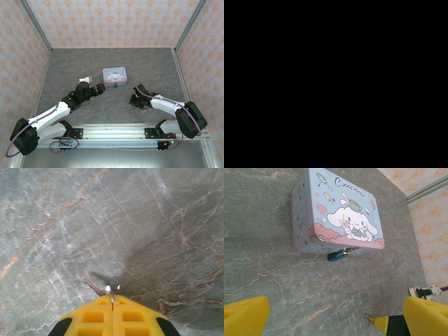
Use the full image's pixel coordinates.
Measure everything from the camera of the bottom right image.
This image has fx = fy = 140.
Q1. What's the distance from my viewpoint to the padlock @ (336, 256)?
(A) 260 mm
(B) 463 mm
A1. (A) 260 mm

